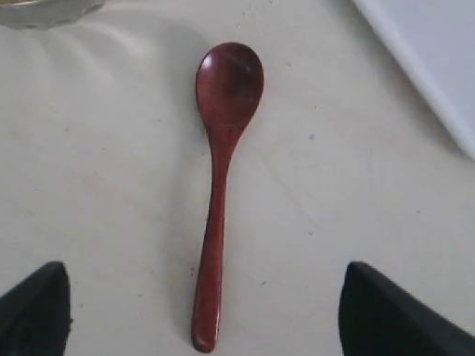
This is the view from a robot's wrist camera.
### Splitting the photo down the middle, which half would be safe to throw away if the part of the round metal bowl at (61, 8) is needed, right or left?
right

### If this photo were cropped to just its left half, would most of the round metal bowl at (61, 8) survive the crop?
yes

